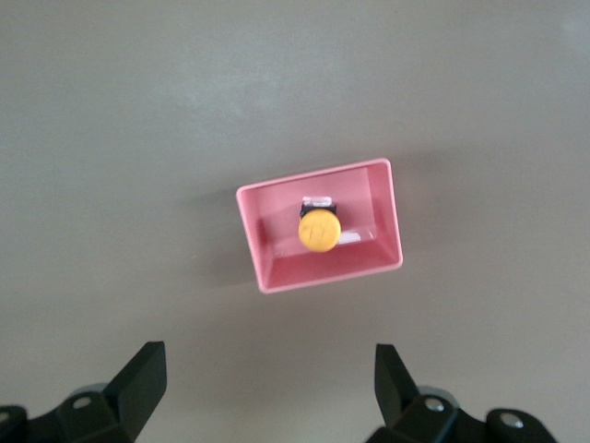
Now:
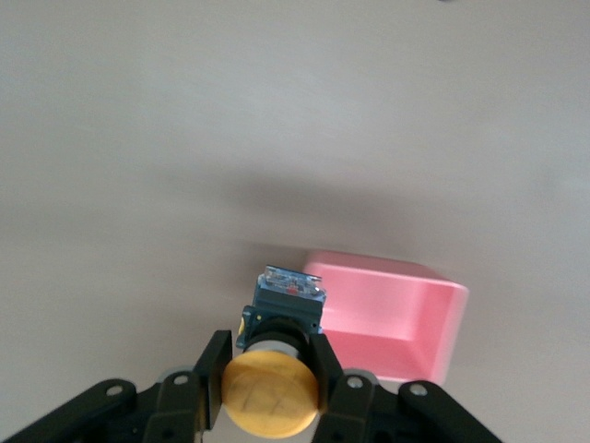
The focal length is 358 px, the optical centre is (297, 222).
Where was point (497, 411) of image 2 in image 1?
[493, 279]
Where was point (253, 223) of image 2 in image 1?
[188, 180]
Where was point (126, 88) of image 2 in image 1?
[26, 97]
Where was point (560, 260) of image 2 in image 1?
[497, 108]
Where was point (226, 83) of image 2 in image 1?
[110, 58]
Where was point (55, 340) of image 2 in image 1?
[65, 346]
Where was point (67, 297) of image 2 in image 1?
[59, 305]
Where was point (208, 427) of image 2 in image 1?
on the gripper
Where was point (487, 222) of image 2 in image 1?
[408, 97]
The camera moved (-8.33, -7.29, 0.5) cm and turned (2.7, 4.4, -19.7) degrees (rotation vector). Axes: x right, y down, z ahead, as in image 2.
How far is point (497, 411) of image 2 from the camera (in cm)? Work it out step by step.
Same point in image 1: (493, 279)
Lens distortion: small
Without the rotation = (493, 279) rotated by (-2.7, -4.4, 19.7) degrees = (429, 351)
Parallax in x = 429 - 497 = -68 px
Pixels from centre = 429 - 297 = 132 px
Depth = (focal length * move right - pixels from centre * move ahead) / parallax = (358 * (-8.33) - 132 * 0.5) / (-68) = (-2982.14 - 66) / (-68) = -3048.14 / (-68) = 44.8 cm
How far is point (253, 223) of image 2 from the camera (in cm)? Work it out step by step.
Same point in image 1: (188, 180)
Lens distortion: small
Without the rotation = (188, 180) rotated by (-2.7, -4.4, 19.7) degrees = (177, 156)
Parallax in x = 177 - 253 = -76 px
Pixels from centre = 177 - 297 = -120 px
Depth = (focal length * move right - pixels from centre * move ahead) / parallax = (358 * (-8.33) - (-120) * 0.5) / (-76) = (-2982.14 - (-60)) / (-76) = -2922.14 / (-76) = 38.4 cm
